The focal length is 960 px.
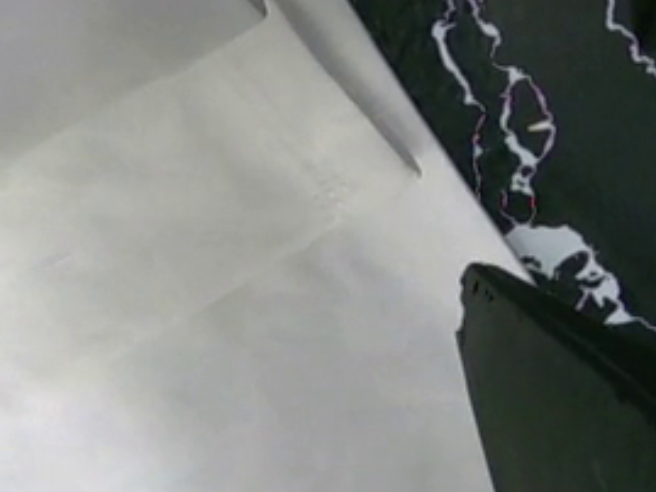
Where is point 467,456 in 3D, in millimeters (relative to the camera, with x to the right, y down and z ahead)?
(38, 59, 280)

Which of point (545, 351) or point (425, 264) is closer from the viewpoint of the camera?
point (545, 351)

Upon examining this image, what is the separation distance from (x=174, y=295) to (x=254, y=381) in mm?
36

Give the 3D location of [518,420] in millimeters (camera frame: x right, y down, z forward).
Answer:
(24, 22, 129)

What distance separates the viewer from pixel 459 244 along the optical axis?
9.20 inches

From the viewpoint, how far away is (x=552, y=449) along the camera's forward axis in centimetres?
11.7

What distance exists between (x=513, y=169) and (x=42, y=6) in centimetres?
11.4

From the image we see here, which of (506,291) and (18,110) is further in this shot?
(18,110)

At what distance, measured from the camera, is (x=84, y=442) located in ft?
0.782

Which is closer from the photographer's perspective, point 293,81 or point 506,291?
point 506,291

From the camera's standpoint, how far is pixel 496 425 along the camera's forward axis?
0.455ft

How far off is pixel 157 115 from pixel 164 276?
41 mm

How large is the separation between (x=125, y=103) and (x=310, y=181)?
46 mm

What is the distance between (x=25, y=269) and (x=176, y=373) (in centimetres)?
4.9

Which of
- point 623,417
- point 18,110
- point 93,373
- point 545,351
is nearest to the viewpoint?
point 623,417

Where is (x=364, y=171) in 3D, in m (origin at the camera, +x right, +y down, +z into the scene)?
(0.008, -0.017, 0.213)

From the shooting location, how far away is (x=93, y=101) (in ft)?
0.611

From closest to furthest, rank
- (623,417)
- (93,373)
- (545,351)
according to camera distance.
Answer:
(623,417)
(545,351)
(93,373)

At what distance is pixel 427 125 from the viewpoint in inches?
8.39

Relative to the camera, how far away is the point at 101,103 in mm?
187

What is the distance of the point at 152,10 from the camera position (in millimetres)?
178

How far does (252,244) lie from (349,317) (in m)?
0.035

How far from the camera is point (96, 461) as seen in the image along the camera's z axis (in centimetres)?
24.3
